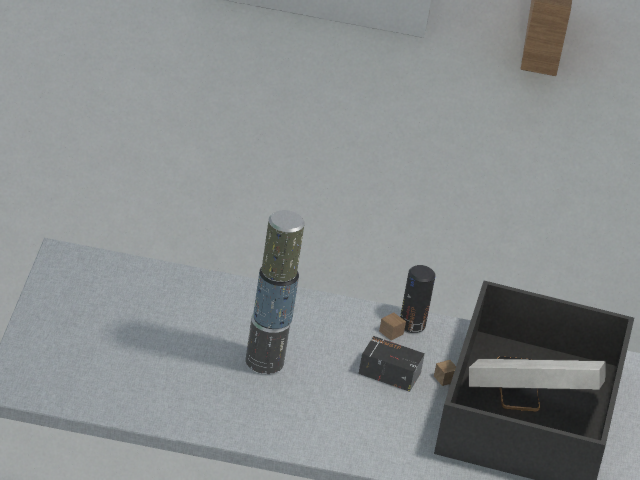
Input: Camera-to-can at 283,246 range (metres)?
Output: 4.45 metres
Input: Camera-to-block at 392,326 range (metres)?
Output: 4.74 metres
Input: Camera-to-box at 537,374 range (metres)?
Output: 4.55 metres
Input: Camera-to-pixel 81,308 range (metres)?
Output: 4.72 metres
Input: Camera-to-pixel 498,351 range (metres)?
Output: 4.77 metres
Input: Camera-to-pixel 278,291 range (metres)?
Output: 4.51 metres
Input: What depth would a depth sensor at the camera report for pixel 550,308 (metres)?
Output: 4.75 metres
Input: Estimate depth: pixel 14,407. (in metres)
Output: 4.46 metres
